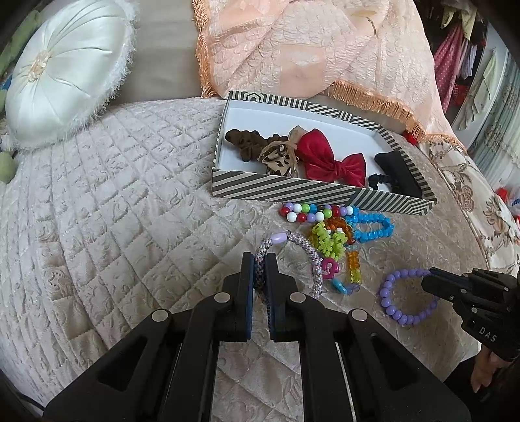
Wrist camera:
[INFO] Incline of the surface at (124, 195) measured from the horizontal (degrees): 0 deg
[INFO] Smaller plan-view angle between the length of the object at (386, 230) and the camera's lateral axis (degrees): 12 deg
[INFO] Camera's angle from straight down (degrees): 40 deg
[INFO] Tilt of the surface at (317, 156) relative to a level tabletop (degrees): 41 deg
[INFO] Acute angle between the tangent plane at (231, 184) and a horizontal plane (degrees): 89 deg
